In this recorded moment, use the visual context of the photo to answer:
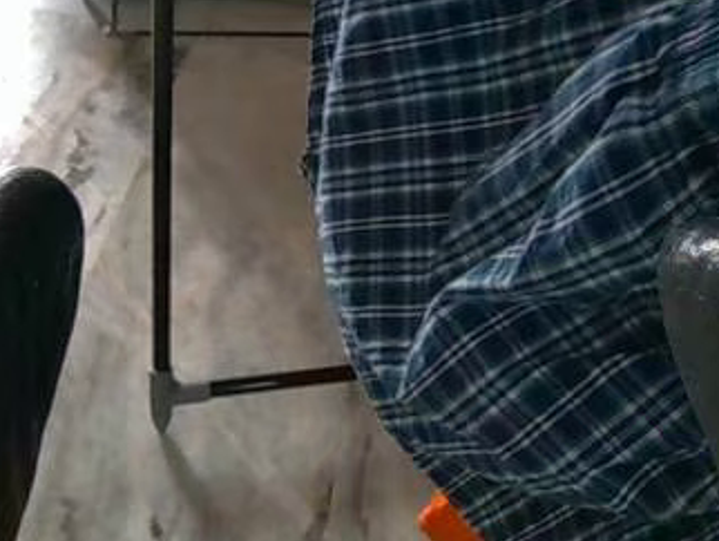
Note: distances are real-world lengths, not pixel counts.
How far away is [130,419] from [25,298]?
840 millimetres

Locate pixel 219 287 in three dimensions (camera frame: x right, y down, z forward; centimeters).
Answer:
(-15.9, 1.8, 101.8)

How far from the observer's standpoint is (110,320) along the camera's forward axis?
0.95 m

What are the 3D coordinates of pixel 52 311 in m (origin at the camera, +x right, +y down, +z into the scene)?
(-0.031, 0.004, 0.088)

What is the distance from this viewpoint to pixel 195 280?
3.328 feet

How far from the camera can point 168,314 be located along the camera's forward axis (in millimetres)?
835

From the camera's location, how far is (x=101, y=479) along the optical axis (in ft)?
2.75

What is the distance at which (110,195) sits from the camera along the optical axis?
3.509 ft

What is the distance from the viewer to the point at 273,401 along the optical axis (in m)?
0.94

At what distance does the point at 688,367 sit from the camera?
3.90 inches

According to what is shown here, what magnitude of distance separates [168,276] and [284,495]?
0.24m

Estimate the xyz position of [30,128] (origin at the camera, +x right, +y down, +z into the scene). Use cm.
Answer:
(-42.1, -18.1, 111.2)

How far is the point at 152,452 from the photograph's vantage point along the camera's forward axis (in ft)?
2.85

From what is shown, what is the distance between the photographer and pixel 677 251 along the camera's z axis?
10.3 cm

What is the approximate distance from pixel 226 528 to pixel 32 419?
0.79 meters

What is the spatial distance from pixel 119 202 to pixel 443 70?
2.718 ft
